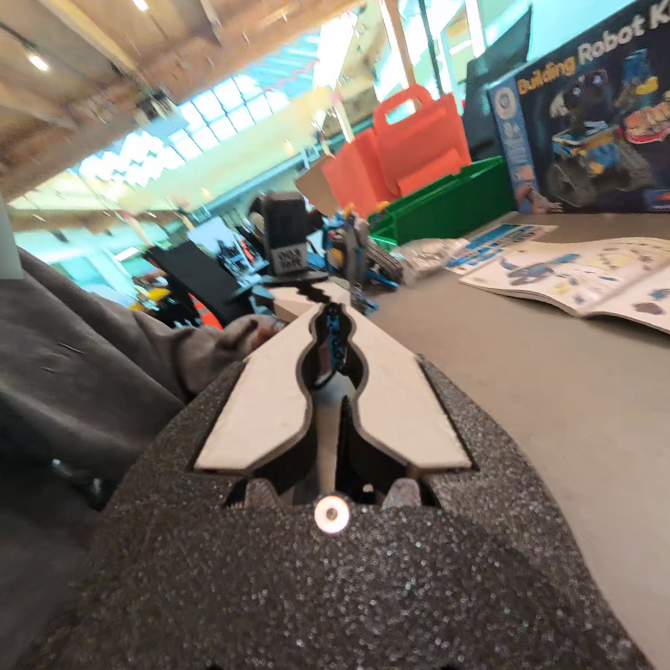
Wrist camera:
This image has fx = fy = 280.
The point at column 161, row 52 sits three hundred seventy-eight centimetres from the camera.
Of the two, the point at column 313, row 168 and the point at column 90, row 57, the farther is the point at column 90, row 57.
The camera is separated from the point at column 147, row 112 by three hundred eighty-four centimetres.
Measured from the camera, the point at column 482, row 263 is forty-five centimetres away.
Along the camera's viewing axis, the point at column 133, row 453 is twenty-eight centimetres out.
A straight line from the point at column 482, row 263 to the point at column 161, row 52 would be five hundred sixty centimetres long.
